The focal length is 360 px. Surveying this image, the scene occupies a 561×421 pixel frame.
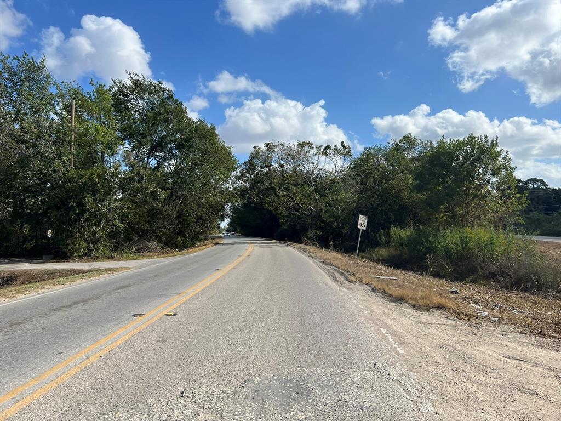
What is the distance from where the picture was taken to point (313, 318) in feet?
22.7

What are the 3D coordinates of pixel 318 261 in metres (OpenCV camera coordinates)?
(2.24, 2.99, 21.17)

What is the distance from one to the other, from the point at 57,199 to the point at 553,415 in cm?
2376

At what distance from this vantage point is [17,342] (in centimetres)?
545

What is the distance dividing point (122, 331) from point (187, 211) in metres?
29.6

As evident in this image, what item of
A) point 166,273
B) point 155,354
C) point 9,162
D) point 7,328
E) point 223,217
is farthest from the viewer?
point 223,217

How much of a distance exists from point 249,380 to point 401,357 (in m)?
2.16

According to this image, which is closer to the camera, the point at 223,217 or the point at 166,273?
the point at 166,273

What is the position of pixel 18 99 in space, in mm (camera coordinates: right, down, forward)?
(-17154, -7259, 23516)

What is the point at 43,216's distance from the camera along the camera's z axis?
21.4 metres

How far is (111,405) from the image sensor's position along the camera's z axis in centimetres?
345

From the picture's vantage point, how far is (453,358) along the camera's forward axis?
490 cm

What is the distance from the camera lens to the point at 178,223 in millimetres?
34750

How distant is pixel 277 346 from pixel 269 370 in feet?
2.97

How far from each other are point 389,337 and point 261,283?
6161mm

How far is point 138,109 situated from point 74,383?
108 ft

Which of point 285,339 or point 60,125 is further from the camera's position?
point 60,125

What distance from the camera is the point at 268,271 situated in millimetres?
14992

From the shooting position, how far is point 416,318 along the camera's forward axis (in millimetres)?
7234

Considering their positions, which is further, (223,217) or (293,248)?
(223,217)

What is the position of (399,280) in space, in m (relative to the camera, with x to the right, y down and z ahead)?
(4.18, 2.46, 12.66)

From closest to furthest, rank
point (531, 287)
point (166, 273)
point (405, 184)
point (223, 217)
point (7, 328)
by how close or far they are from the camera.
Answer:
point (7, 328), point (531, 287), point (166, 273), point (405, 184), point (223, 217)

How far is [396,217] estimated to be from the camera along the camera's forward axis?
30.7m
